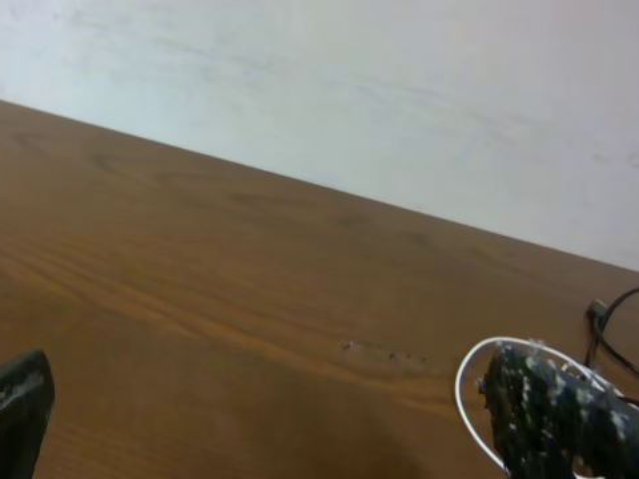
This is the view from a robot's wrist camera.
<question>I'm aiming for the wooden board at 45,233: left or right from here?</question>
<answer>Left.</answer>
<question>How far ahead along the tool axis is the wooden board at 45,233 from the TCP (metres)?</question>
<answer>0.296 m.</answer>
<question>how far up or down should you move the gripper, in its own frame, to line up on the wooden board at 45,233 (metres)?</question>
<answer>0.093 m down.</answer>
